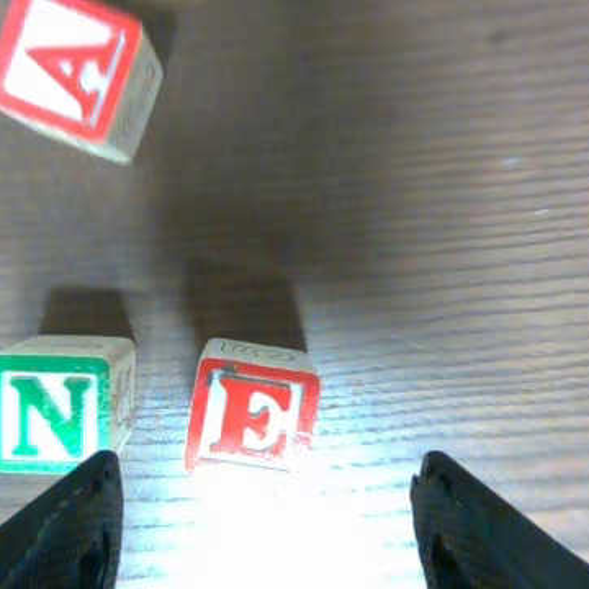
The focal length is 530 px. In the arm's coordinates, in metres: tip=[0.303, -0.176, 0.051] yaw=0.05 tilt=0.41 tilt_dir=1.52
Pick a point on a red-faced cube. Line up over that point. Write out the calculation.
Red-faced cube: pixel (254, 406)
Spot straight below the gripper: (254, 427)
Offset right in the image: about 0.000 m
Offset up in the image: about 0.006 m
Image right, in the arm's axes = (cos(yaw), sin(yaw)) = (cos(0.05), sin(0.05)) = (0.999, 0.050)
Image up, in the arm's axes = (-sin(yaw), cos(yaw)) = (-0.050, 0.999)
Move = offset right * image right + offset up * image up = 0.000 * (0.999, 0.050) + 0.006 * (-0.050, 0.999) = (0.000, 0.006) m
Target = tip + move = (0.303, -0.176) + (0.000, 0.006) = (0.303, -0.170) m
Length of the move = sqrt(0.000^2 + 0.006^2) = 0.006 m
Lined up before moving (within 0.02 m)? 0.006 < 0.02, so yes
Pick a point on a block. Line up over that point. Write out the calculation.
Block: pixel (61, 377)
Spot straight below the gripper: (254, 427)
Offset right in the image: about -0.046 m
Offset up in the image: about 0.012 m
Image right, in the arm's axes = (cos(yaw), sin(yaw)) = (cos(0.05), sin(0.05)) = (0.999, 0.050)
Image up, in the arm's axes = (-sin(yaw), cos(yaw)) = (-0.050, 0.999)
Move = offset right * image right + offset up * image up = -0.046 * (0.999, 0.050) + 0.012 * (-0.050, 0.999) = (-0.047, 0.010) m
Target = tip + move = (0.303, -0.176) + (-0.047, 0.010) = (0.256, -0.166) m
Length of the move = sqrt((-0.047)^2 + 0.010^2) = 0.048 m
Lined up before moving (within 0.02 m)? 0.048 >= 0.02, so no
